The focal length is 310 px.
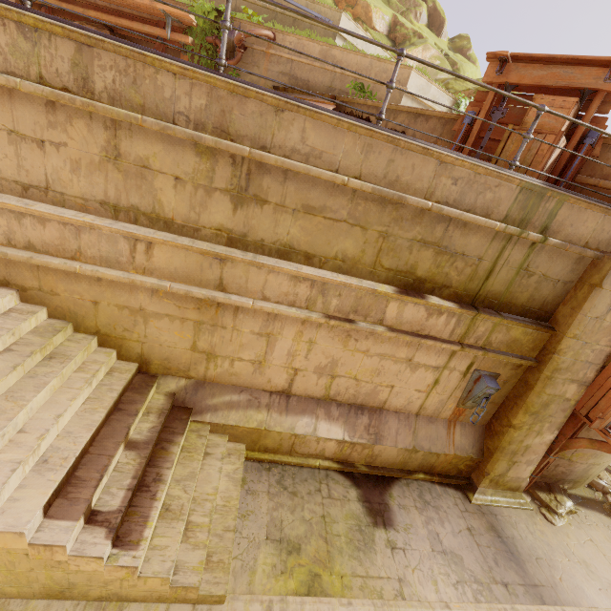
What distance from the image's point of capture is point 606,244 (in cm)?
513

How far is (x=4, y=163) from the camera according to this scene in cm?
402

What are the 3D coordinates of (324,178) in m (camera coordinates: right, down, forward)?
(0.26, -1.77, 4.24)

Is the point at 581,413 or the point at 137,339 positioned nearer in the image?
the point at 137,339

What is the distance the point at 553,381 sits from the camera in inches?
223

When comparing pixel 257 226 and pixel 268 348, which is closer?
pixel 257 226

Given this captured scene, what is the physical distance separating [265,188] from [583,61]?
5.74 m

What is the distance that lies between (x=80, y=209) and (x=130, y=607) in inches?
204

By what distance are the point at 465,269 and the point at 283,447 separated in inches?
184

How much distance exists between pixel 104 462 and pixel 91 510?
52 cm

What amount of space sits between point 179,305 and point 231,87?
10.3 ft

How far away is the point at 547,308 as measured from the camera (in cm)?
564

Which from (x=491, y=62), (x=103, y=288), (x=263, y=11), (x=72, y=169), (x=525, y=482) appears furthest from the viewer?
(x=263, y=11)

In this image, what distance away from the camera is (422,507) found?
5.98 m

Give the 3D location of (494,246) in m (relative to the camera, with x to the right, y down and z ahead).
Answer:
(3.09, -0.96, 5.01)

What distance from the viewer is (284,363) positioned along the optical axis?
18.2ft

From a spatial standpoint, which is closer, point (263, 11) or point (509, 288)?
point (509, 288)

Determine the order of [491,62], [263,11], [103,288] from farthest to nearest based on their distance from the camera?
[263,11] → [491,62] → [103,288]

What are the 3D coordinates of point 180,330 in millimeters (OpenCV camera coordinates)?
(-2079, 422, 5098)

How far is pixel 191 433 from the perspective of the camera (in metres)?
5.27

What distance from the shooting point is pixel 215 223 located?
14.9 feet

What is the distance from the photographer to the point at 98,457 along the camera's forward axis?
3.96 metres

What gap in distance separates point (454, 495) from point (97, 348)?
7493 millimetres
